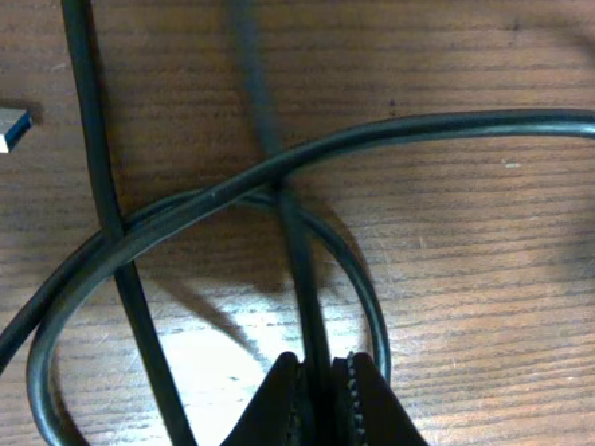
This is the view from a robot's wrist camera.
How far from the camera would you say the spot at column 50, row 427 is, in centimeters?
approx. 11.4 centimeters
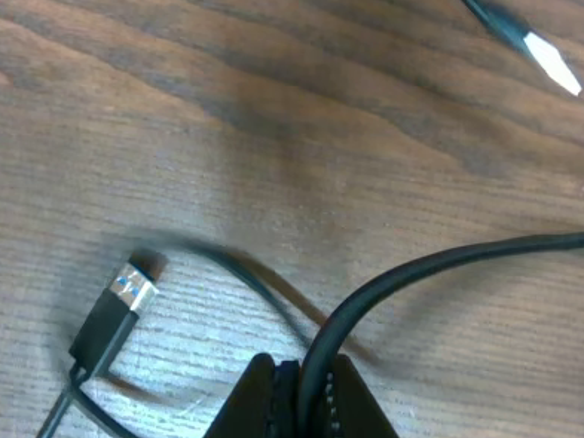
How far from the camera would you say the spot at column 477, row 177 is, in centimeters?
approx. 17.6 centimeters
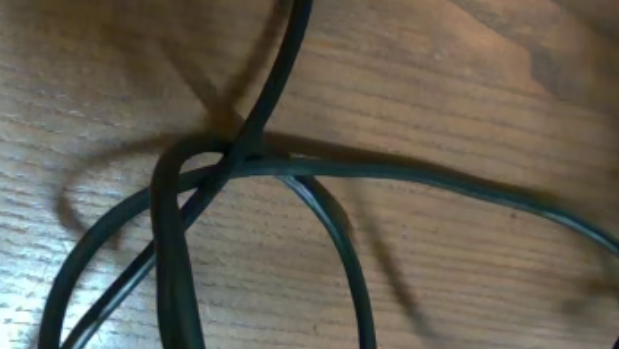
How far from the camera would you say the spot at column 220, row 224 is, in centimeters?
approx. 15.8 centimeters
